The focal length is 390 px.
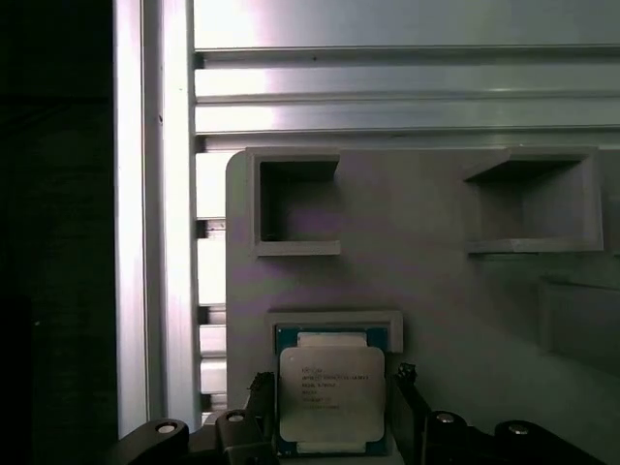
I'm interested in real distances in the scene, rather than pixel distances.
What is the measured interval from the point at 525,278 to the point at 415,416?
0.305ft

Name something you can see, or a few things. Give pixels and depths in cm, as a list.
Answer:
- holder (393, 332): 15.9 cm
- cpu (331, 392): 15.4 cm

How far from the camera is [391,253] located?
0.569 feet

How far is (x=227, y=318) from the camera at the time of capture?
0.171 metres

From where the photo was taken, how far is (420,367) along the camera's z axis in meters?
0.172

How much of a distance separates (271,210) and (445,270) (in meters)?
0.082

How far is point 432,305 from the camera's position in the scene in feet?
0.567

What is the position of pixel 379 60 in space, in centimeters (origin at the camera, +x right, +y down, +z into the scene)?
(3.4, -8.6, 18.4)

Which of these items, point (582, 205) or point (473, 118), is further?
point (473, 118)

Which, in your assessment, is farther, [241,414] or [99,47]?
[99,47]

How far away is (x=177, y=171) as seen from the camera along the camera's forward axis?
0.588ft

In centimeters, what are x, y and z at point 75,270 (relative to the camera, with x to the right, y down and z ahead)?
(-61.5, 8.7, 100.2)

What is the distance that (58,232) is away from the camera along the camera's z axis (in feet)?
3.299

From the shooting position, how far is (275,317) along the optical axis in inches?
6.31

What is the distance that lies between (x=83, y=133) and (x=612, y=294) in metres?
1.166

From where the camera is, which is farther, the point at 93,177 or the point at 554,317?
the point at 93,177

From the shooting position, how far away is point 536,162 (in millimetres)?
141

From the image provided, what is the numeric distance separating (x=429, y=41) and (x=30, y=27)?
1.240m
